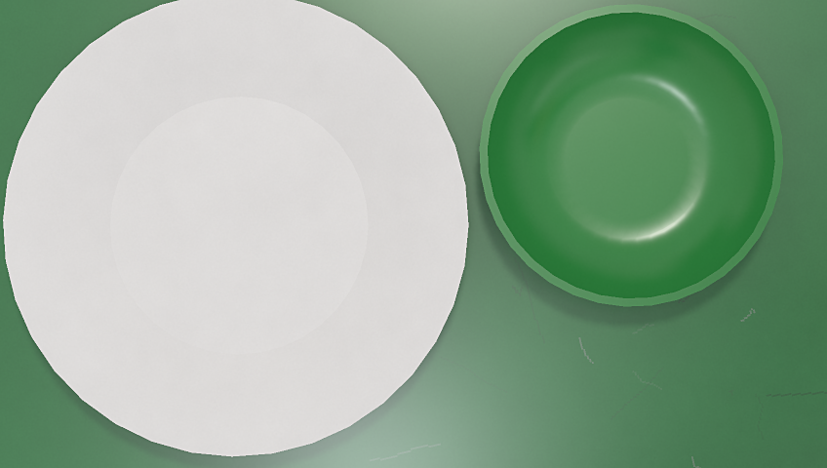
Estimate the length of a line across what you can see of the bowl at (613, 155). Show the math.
True size ≈ 11.2 cm
Opposite edges: (480, 155), (782, 155)
Size in pixels = 782 − 480 = 302 px
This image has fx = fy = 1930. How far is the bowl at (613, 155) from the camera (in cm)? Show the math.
Depth = focal length × true size ÷ size in pixels = 1930 × 11.2 ÷ 302 = 71.6 cm
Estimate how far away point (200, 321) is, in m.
0.726
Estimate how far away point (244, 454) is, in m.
0.709
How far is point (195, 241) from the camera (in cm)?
72.7
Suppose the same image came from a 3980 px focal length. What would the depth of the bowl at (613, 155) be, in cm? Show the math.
Depth = focal length × true size ÷ size in pixels = 3980 × 11.2 ÷ 302 = 147.6 cm
